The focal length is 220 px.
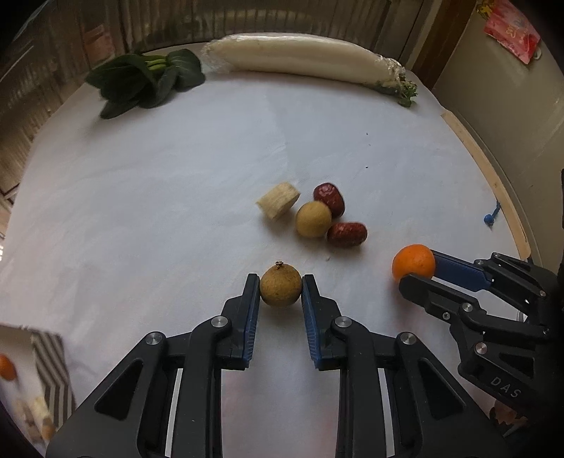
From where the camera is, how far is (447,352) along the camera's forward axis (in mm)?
123

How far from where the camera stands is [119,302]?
115mm

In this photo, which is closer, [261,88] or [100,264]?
[100,264]

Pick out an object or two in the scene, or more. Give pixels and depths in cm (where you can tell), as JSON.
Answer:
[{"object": "wooden strip", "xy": [491, 172]}, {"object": "pale cut banana chunk", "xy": [279, 205], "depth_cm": 13.9}, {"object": "long white radish", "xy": [299, 60], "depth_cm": 23.0}, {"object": "striped box", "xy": [39, 381]}, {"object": "brown longan", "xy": [280, 286], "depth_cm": 10.7}]

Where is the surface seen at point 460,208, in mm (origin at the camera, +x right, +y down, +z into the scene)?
(218, -26, 194)

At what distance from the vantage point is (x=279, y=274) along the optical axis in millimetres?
110

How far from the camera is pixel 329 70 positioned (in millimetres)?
247

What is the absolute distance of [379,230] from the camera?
0.538 feet

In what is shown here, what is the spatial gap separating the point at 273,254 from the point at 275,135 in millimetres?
118

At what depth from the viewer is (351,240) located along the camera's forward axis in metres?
0.143

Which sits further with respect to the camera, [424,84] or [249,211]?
[424,84]

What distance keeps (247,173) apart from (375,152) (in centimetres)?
13.8

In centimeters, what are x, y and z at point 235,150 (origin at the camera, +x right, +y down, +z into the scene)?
(-3.9, -7.1, 18.1)

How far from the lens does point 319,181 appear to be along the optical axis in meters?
0.176

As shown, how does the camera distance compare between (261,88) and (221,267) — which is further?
(261,88)

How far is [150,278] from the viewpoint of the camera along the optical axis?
126mm

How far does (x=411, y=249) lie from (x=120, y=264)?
0.203 meters

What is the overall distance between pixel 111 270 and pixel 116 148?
13.6 centimetres
